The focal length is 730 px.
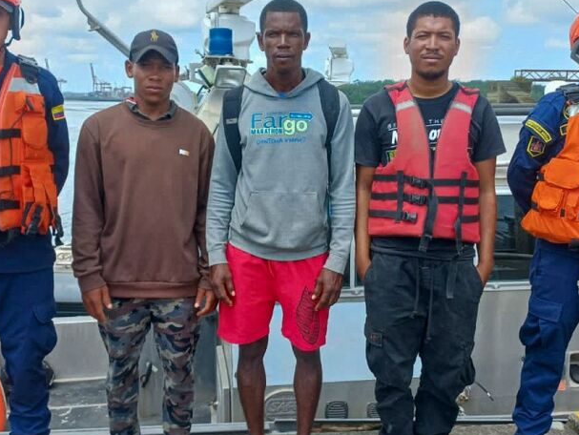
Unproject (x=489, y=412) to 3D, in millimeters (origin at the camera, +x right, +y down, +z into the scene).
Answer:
(1468, 1427, 5397)

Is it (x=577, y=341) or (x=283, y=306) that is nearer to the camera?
(x=283, y=306)

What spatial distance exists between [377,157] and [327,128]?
24 cm

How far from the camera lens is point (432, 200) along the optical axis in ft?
9.70

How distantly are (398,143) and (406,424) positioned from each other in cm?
119

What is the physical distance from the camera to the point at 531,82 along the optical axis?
349 inches

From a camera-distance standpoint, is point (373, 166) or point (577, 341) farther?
point (577, 341)

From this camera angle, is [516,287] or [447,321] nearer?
[447,321]

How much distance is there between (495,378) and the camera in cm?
536

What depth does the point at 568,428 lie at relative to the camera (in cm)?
387

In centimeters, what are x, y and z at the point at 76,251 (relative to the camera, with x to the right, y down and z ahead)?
(-88, 14, 304)

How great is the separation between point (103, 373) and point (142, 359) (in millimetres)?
1548

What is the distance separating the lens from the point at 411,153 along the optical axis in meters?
2.98

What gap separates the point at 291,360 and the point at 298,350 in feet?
6.51

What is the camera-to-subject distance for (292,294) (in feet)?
10.1

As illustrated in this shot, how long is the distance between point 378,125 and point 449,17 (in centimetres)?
52

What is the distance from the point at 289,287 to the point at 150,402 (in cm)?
445

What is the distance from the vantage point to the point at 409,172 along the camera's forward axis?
299cm

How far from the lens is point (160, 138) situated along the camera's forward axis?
10.1 ft

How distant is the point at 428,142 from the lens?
2.98 metres

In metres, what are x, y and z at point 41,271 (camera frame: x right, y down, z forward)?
(-1.03, 0.22, 3.03)
